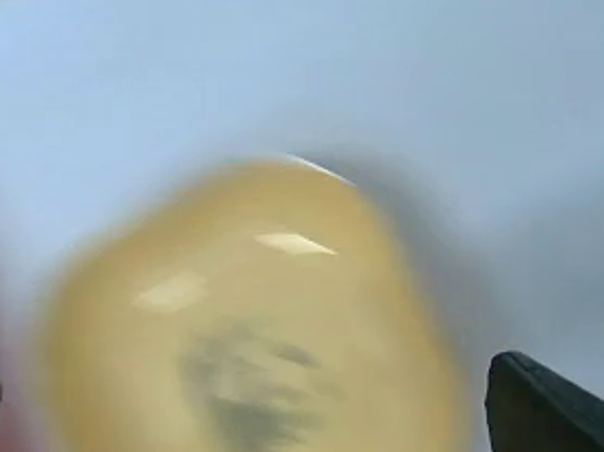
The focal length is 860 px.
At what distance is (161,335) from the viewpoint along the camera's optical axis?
0.329 metres

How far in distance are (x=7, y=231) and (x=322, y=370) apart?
0.486 ft

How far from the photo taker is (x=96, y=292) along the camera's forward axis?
12.68 inches

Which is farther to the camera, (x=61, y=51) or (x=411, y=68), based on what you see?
(x=61, y=51)

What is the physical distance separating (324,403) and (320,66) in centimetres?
13.3

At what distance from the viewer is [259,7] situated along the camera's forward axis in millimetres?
357

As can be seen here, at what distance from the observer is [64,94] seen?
0.366m

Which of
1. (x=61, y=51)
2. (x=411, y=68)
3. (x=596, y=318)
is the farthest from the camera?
(x=61, y=51)

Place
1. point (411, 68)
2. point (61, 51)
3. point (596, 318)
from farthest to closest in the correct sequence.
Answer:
1. point (61, 51)
2. point (411, 68)
3. point (596, 318)

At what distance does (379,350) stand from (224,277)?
66mm

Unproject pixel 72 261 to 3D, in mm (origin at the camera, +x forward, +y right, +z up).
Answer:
(316, -86, -13)

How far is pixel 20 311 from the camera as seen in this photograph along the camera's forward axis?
0.348 meters

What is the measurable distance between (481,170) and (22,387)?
0.201m

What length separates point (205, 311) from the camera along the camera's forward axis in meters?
0.328

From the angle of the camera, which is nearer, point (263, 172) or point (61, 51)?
point (263, 172)

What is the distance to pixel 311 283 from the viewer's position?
1.048 ft

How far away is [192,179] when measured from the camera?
13.61 inches

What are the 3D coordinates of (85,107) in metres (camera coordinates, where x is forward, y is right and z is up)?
(0.363, -0.092, 0.050)

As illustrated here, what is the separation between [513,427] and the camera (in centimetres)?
13.3

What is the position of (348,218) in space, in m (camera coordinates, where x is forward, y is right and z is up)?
(0.298, 0.016, 0.002)

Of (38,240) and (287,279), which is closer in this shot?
(287,279)

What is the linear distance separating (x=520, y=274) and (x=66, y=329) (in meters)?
0.170

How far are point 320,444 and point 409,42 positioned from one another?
0.159 metres
